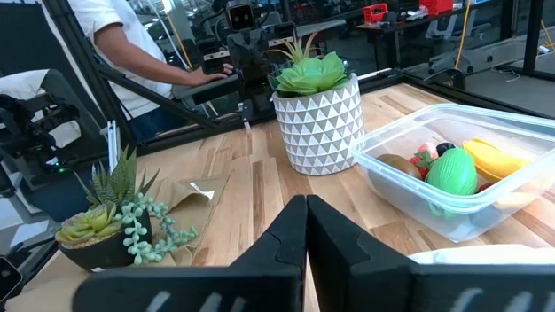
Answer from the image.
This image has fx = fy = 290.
Tell me the distance between the camera and the point at column 407, row 164. No need to be exact. Answer: 33 centimeters
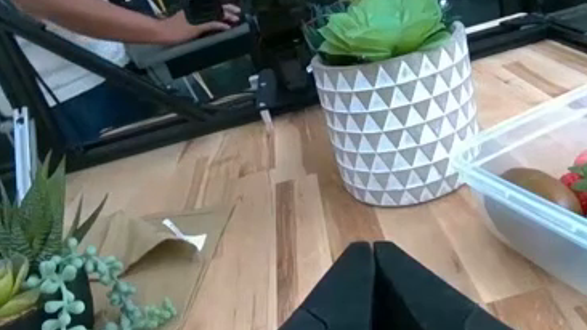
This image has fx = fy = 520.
Tell me the distance between the camera and the point at column 499, row 325. No need to be exact. Answer: 7 centimeters
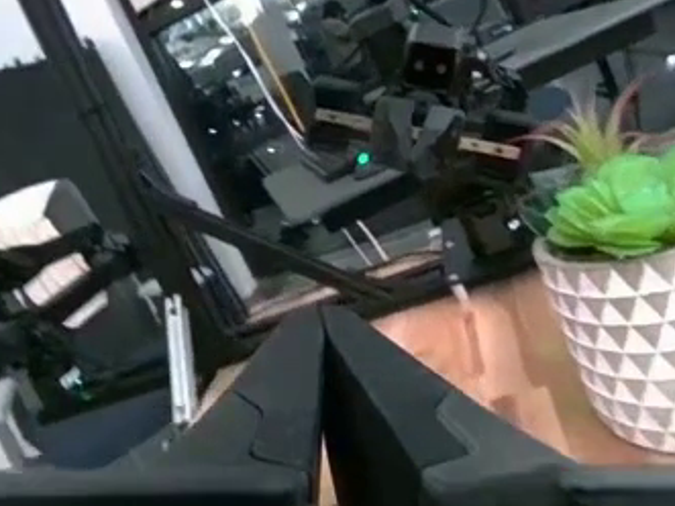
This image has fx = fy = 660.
Tell me the distance between the camera and the point at column 657, row 72. No need to be exact. Answer: 332 centimeters
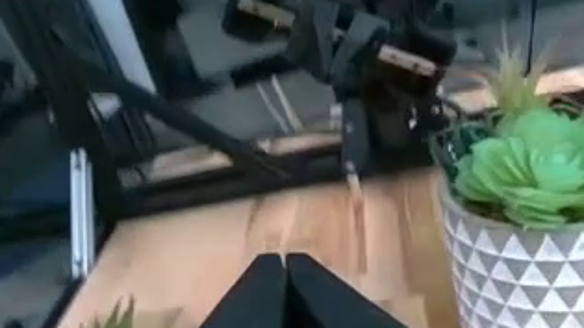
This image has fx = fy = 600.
Tell me the distance between the camera and the point at column 217, row 173. No need to be exact. Answer: 77 centimeters
